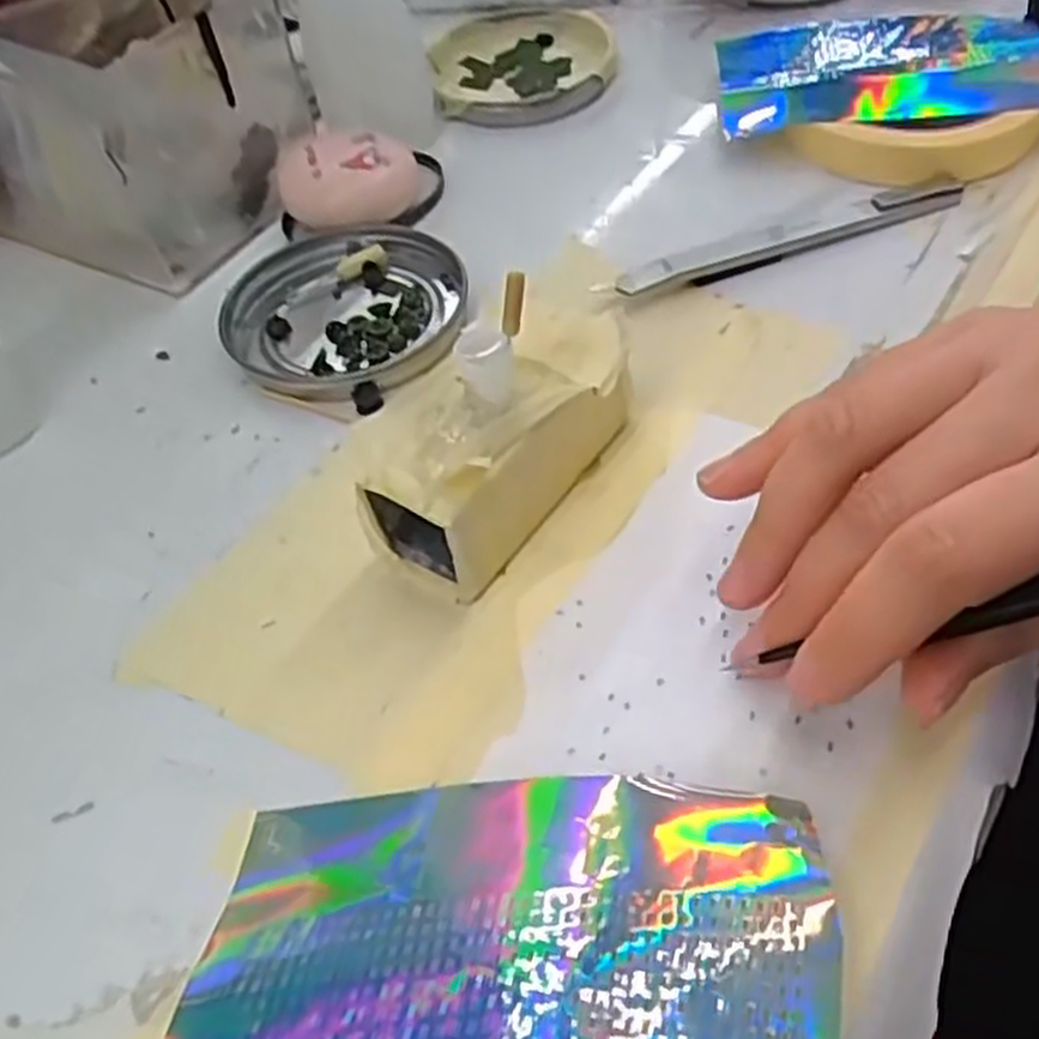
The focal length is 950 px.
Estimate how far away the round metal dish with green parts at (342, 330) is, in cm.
31.7
